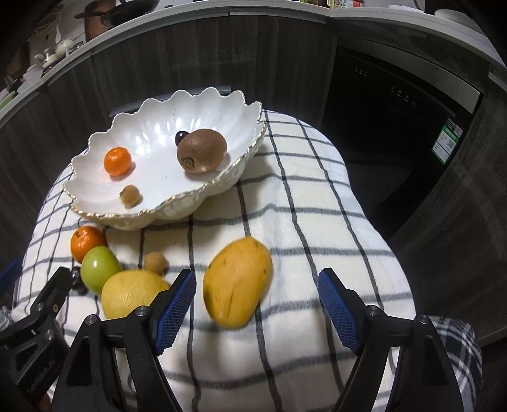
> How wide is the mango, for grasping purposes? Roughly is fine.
5 cm
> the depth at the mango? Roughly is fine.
14 cm
